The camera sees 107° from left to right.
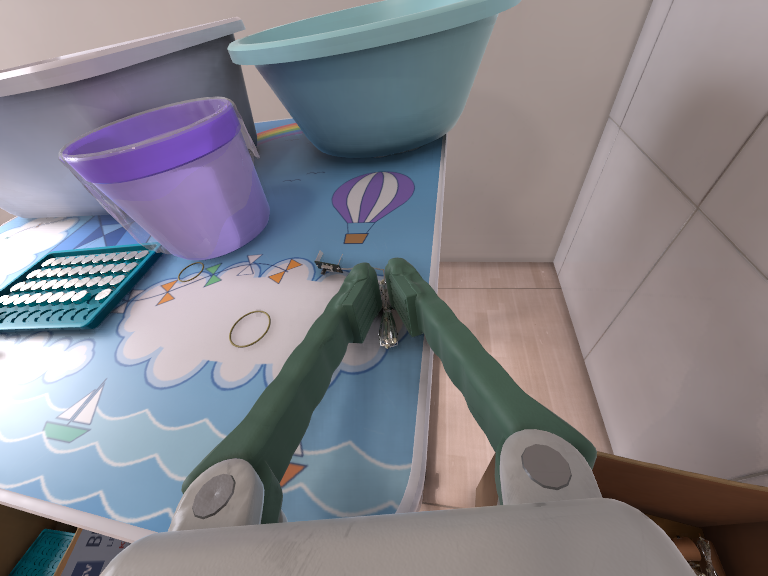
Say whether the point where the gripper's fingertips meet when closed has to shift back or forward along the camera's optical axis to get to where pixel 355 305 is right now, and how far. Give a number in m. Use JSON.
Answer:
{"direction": "back", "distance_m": 0.039}

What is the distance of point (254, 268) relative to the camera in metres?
0.231

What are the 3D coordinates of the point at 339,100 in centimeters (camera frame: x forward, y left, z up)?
(26.9, 4.2, 17.8)

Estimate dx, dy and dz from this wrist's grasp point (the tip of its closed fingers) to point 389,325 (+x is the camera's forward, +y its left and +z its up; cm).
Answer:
(-1.0, -0.4, -2.5)

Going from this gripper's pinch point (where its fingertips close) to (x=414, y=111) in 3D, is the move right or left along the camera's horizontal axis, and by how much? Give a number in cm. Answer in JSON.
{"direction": "right", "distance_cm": 3.1}

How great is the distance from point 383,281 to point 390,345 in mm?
50

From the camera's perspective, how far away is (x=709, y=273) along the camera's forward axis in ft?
1.265

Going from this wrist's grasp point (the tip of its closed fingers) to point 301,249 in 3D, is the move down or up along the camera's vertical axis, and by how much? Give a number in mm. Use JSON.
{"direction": "up", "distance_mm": 29}

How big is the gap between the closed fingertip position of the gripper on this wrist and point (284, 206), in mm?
175

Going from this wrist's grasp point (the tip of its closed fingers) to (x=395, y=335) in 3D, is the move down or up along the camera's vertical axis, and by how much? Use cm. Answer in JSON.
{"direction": "down", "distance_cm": 3.0}

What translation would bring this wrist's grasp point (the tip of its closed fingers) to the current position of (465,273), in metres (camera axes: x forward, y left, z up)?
(0.829, -0.289, 0.048)

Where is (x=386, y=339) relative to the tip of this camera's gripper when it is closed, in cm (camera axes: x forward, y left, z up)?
(-1.6, -0.2, -3.2)

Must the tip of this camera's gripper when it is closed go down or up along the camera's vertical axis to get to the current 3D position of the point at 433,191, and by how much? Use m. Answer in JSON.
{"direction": "up", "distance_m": 0.088}

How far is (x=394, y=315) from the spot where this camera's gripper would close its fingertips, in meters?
0.021

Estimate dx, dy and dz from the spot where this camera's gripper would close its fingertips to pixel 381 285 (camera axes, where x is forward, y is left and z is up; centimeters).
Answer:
(1.2, 0.1, -0.1)

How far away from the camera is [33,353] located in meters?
0.203

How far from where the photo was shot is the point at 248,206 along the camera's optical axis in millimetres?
237

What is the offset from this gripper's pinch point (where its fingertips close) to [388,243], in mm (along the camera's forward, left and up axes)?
(49, -4, 32)
